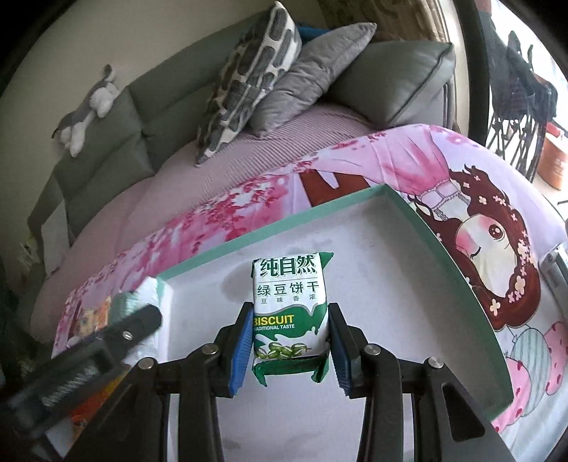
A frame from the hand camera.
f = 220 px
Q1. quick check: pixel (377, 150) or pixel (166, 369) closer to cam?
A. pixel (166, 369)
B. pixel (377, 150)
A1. A

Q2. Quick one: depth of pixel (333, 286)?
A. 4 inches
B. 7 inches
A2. B

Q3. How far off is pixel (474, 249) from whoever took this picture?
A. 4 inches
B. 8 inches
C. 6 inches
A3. C

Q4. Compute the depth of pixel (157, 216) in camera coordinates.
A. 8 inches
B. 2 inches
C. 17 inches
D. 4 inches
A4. C

